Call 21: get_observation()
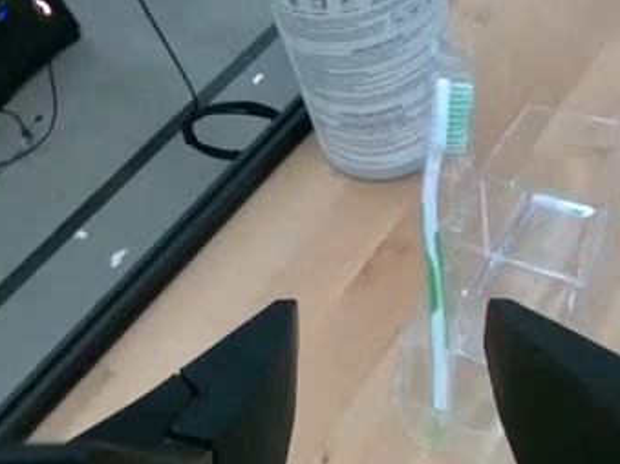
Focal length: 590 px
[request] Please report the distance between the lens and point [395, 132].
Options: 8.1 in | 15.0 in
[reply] 15.0 in
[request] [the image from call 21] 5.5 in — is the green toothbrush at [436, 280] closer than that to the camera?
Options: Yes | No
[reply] No
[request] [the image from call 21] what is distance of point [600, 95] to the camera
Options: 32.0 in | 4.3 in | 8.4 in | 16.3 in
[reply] 16.3 in
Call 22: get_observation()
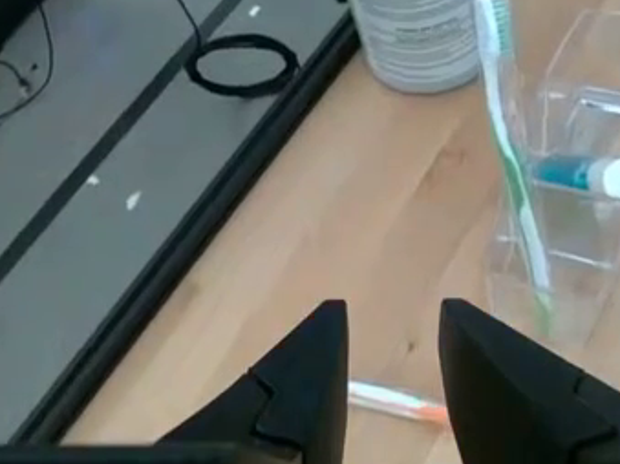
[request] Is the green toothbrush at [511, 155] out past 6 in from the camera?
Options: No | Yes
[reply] Yes
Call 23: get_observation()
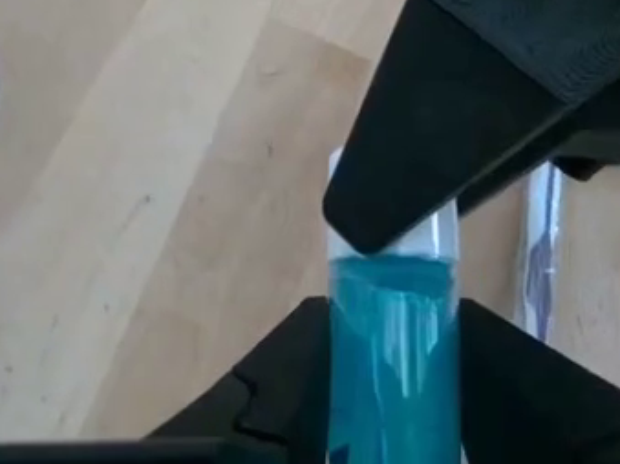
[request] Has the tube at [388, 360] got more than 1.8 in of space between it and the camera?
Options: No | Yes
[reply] Yes
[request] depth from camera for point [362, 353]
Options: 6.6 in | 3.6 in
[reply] 3.6 in
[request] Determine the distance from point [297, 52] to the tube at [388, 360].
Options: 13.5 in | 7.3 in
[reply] 7.3 in
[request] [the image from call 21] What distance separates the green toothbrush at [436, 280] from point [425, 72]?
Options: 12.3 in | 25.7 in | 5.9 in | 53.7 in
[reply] 5.9 in
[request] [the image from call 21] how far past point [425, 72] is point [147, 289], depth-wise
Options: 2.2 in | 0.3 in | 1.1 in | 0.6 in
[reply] 2.2 in
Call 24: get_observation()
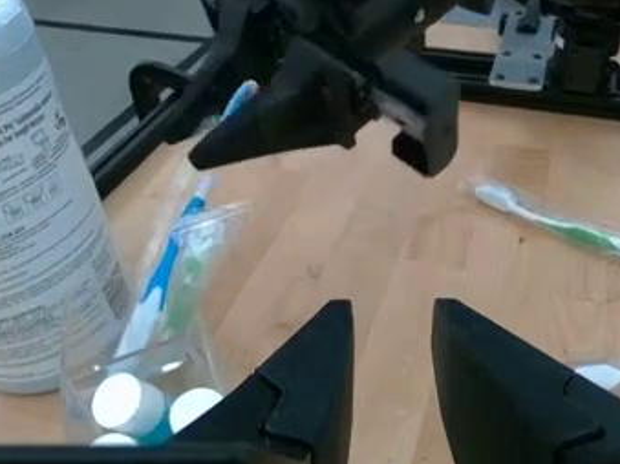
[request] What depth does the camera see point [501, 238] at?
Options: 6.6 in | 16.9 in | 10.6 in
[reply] 16.9 in
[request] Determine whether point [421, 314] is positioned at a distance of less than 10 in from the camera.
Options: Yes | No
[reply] No
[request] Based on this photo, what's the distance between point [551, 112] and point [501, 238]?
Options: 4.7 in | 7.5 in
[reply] 7.5 in
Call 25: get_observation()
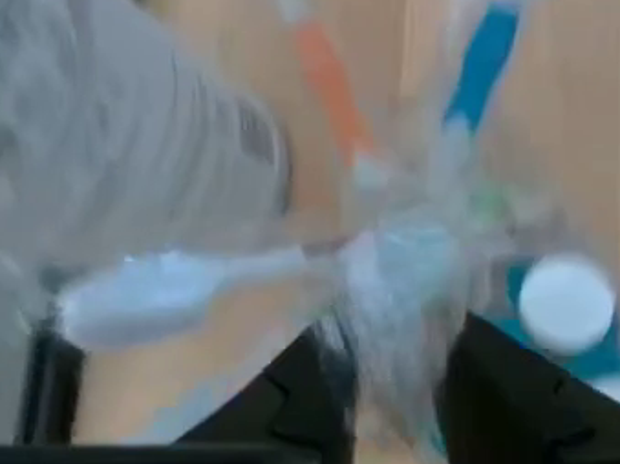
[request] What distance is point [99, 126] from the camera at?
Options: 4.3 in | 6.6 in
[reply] 6.6 in
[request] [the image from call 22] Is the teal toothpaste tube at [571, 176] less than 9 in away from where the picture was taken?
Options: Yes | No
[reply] No
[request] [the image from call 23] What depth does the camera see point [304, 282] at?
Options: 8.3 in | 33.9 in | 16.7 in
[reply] 8.3 in
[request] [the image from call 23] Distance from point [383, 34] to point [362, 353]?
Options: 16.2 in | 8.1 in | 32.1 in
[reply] 8.1 in
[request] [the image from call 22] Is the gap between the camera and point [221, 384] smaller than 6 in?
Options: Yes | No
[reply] No
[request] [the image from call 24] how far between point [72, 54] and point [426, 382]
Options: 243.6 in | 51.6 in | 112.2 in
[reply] 112.2 in
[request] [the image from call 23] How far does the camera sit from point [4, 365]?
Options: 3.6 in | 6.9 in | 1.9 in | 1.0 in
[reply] 6.9 in
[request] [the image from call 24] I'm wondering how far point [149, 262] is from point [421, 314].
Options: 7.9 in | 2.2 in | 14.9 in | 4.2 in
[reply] 7.9 in
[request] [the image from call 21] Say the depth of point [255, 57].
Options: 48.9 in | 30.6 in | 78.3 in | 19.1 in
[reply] 78.3 in
